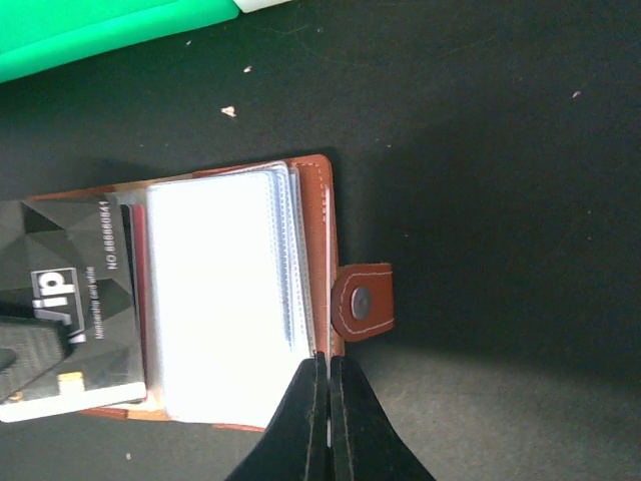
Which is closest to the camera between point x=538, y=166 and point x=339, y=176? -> Should be point x=538, y=166.
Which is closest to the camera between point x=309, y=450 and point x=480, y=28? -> Should be point x=309, y=450.
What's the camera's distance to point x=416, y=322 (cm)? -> It's roughly 13.7 centimetres from the lens.
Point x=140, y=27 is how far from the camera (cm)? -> About 13.5 centimetres.
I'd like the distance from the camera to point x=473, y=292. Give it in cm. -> 13.0 centimetres or so.
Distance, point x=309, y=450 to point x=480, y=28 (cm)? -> Best guess: 13.6 centimetres.
